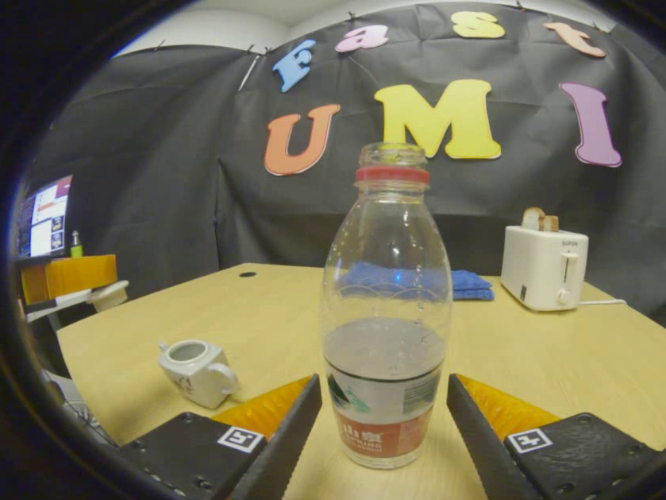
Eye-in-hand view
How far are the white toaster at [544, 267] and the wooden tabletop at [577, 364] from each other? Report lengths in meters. 0.215
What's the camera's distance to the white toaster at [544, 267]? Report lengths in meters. 0.325
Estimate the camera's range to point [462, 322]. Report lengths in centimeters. 35.4
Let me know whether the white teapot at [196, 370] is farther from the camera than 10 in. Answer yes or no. no
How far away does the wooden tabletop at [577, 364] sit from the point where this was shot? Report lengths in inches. 6.6
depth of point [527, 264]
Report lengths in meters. 0.370
